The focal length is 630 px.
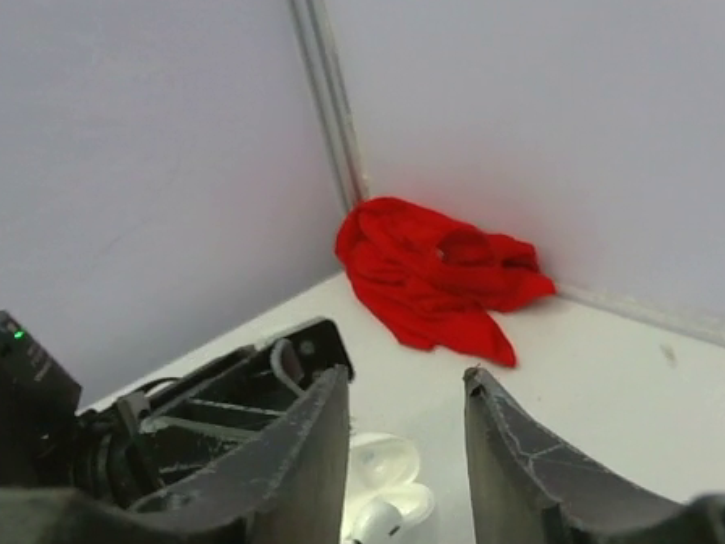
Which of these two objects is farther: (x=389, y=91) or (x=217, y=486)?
(x=389, y=91)

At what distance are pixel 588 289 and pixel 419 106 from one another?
277 mm

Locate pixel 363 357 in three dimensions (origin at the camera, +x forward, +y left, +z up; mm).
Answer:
(658, -2, -89)

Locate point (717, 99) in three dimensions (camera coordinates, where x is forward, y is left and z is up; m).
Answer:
(0.446, -0.259, 0.126)

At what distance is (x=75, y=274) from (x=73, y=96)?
188 mm

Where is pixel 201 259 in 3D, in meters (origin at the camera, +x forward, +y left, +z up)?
(0.799, 0.197, 0.014)

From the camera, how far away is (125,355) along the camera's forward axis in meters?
0.77

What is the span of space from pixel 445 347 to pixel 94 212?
410 mm

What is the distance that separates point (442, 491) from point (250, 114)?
0.52 meters

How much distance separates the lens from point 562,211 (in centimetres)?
61.4

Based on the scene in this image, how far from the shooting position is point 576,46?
0.52 meters

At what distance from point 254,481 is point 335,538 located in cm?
4.1

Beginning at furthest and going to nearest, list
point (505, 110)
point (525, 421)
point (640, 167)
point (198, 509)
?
point (505, 110), point (640, 167), point (525, 421), point (198, 509)

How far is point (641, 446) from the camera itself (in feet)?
1.47

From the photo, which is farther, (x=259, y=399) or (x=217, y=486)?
(x=259, y=399)

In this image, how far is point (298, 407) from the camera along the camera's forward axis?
115 mm

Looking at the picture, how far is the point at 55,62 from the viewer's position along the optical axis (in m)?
0.67

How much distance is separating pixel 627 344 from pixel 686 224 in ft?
0.40

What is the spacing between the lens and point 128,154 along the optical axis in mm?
725

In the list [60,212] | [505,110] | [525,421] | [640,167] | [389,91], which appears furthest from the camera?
[389,91]

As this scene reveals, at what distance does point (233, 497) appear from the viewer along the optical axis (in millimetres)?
76

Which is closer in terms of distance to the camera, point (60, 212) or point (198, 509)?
point (198, 509)

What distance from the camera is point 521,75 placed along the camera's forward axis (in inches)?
22.90
